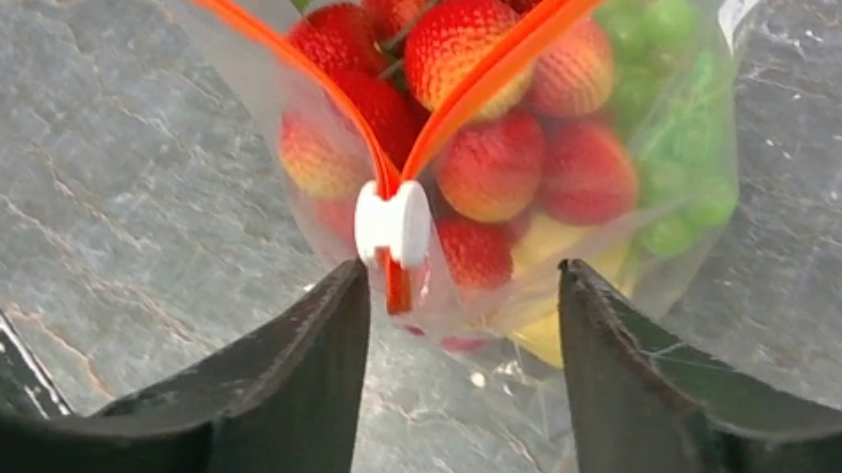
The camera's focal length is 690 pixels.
(1) Are the gripper and the white slider seen at (392, 220) aligned to within 5 cm? (yes/no)
Solution: Yes.
